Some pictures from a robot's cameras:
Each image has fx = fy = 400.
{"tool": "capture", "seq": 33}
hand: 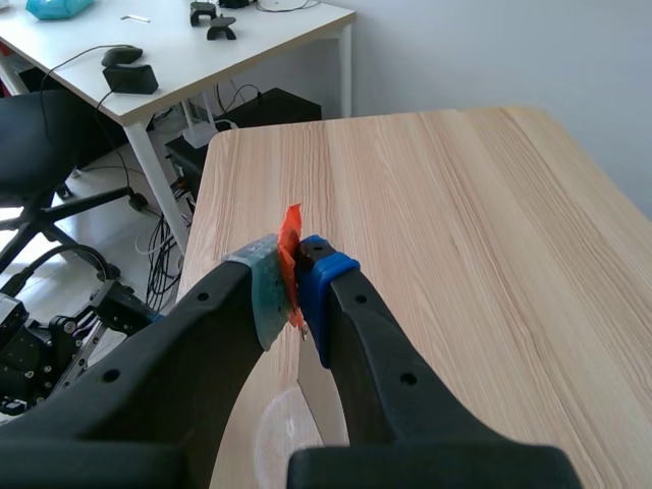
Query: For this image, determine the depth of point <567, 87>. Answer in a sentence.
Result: The depth is 79.0 centimetres.
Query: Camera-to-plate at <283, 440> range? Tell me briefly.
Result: About 28.7 centimetres from the camera.
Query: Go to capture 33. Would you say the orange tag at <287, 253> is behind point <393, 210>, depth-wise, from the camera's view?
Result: No
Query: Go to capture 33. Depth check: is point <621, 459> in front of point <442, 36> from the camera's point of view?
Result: Yes
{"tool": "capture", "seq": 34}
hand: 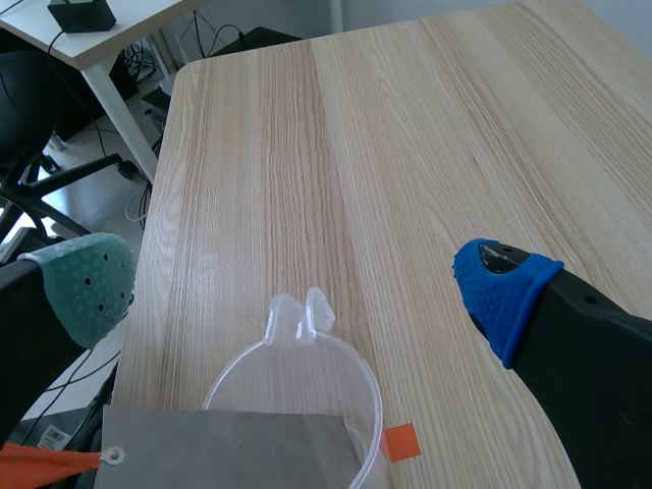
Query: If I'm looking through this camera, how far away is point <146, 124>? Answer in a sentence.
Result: I'd say 121.0 centimetres.
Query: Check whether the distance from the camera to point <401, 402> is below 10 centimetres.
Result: No
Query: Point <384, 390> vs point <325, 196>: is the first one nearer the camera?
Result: Yes
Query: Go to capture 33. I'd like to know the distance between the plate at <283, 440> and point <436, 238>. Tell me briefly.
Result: About 31.4 centimetres.
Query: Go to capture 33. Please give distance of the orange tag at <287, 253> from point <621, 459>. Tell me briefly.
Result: Best guess: 37.9 centimetres.
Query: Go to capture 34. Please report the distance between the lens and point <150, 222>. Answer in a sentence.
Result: It's about 40.8 centimetres away.
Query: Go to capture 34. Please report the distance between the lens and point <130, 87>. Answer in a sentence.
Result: It's roughly 190.1 centimetres from the lens.
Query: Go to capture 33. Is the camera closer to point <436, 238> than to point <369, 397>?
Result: No
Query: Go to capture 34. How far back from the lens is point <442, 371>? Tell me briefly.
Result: Somewhere near 28.6 centimetres.
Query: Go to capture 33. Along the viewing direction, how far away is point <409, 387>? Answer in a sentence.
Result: The depth is 6.4 centimetres.
